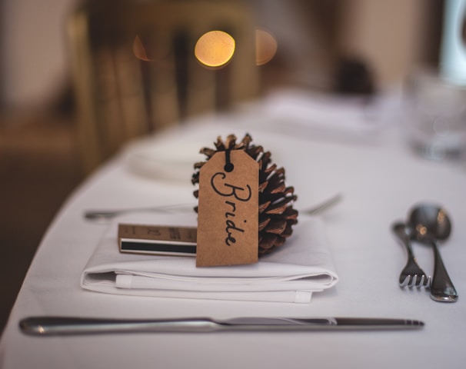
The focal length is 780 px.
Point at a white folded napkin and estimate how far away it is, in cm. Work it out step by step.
Pixel: (214, 281)
Opposite edges: (85, 267), (334, 270)
Size in pixels = √((334 − 85)² + (270 − 267)²) = 249 px
Real size ≈ 15.9 cm
Depth = focal length × real size ÷ size in pixels = 780 × 15.9 ÷ 249 = 49.8 cm
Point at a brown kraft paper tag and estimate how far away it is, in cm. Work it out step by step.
Pixel: (228, 210)
Opposite edges: (224, 264), (231, 150)
Size in pixels = √((231 − 224)² + (264 − 150)²) = 114 px
Real size ≈ 7.3 cm
Depth = focal length × real size ÷ size in pixels = 780 × 7.3 ÷ 114 = 49.9 cm
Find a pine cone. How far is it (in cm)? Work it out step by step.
Pixel: (268, 192)
Opposite edges: (227, 137), (288, 235)
Size in pixels = √((288 − 227)² + (235 − 137)²) = 115 px
Real size ≈ 7.6 cm
Depth = focal length × real size ÷ size in pixels = 780 × 7.6 ÷ 115 = 51.5 cm
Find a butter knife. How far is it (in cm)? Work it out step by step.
Pixel: (204, 326)
Opposite edges: (19, 326), (422, 323)
Size in pixels = √((422 − 19)² + (326 − 323)²) = 403 px
Real size ≈ 24.0 cm
Depth = focal length × real size ÷ size in pixels = 780 × 24.0 ÷ 403 = 46.5 cm
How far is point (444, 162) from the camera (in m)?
0.79
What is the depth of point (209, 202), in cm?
50.2
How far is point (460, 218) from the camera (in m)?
0.64
